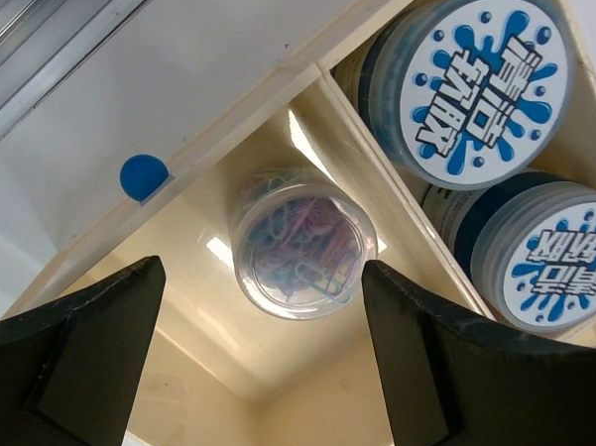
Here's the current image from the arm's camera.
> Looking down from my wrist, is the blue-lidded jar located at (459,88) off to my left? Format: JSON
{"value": false}
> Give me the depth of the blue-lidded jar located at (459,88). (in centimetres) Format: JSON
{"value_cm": 12.3}
